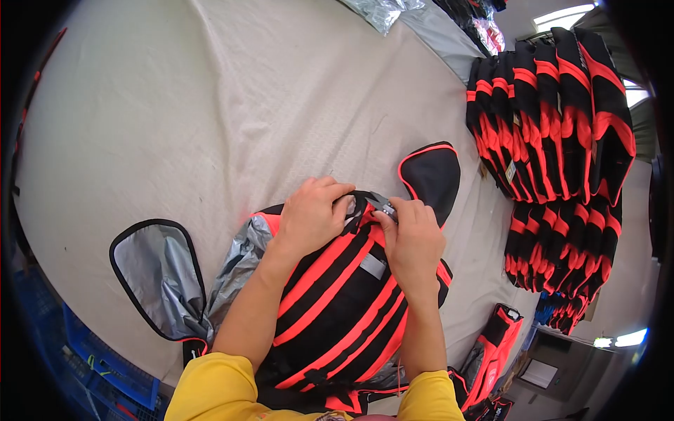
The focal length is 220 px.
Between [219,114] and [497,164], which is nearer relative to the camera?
[219,114]

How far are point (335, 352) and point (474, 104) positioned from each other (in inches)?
30.46

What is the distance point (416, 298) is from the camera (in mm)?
274

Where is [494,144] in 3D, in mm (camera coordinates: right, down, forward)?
(490, -200, 517)

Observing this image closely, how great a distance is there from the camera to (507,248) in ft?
2.287

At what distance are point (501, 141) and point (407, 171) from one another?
394mm

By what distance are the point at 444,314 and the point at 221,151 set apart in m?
0.726

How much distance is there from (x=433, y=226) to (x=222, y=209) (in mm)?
342

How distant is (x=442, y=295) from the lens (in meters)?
0.483

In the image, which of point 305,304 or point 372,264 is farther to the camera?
point 372,264

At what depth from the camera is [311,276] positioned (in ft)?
1.122

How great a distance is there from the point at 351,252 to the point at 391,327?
0.194 meters

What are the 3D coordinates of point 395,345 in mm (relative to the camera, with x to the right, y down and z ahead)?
(131, 306, 396)

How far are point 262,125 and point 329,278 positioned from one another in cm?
29.8

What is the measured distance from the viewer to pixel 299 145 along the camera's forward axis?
0.377 meters

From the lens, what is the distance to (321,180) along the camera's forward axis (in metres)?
0.336

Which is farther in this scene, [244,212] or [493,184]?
[493,184]

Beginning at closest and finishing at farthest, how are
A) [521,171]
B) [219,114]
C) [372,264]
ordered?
1. [219,114]
2. [372,264]
3. [521,171]

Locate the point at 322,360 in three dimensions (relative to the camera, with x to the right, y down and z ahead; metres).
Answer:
(-0.023, 0.252, 0.290)

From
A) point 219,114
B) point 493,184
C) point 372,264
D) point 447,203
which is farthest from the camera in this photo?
point 493,184

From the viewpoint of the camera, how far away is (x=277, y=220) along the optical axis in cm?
33.1

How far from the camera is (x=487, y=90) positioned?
0.489m

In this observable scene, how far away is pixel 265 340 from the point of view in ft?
0.932
